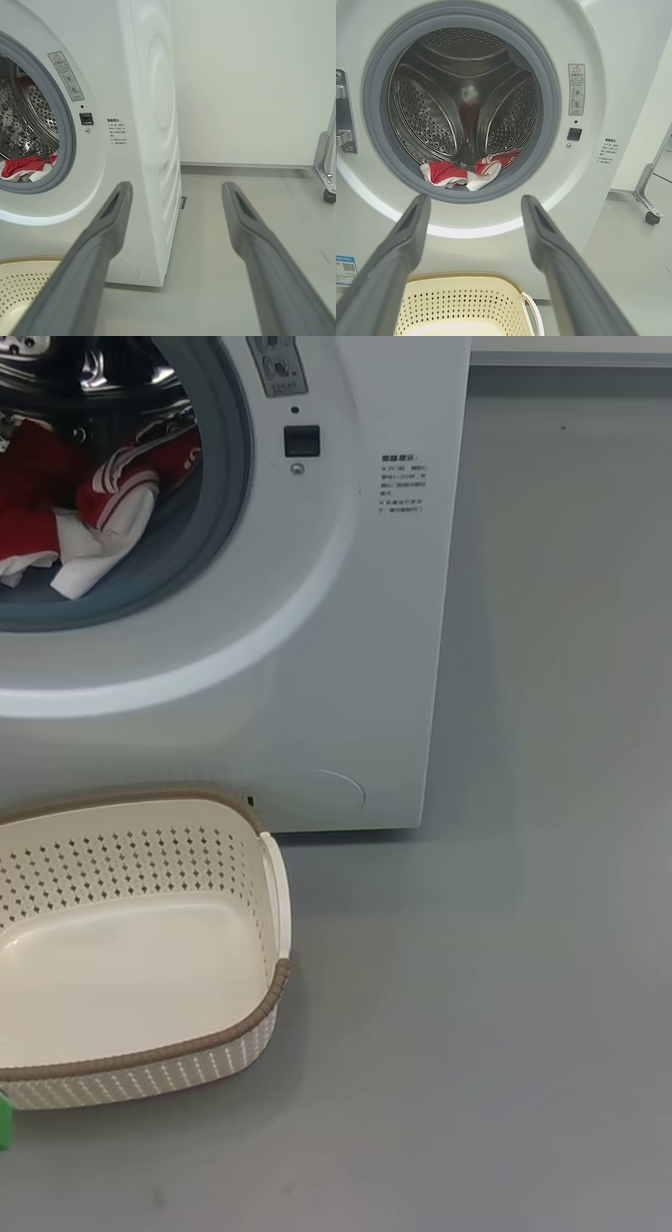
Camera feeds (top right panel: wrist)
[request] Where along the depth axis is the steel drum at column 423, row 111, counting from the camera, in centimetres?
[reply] 69.4 cm
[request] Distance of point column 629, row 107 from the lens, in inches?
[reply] 15.4 in
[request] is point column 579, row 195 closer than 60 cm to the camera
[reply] yes
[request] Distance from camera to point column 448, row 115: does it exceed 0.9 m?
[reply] no
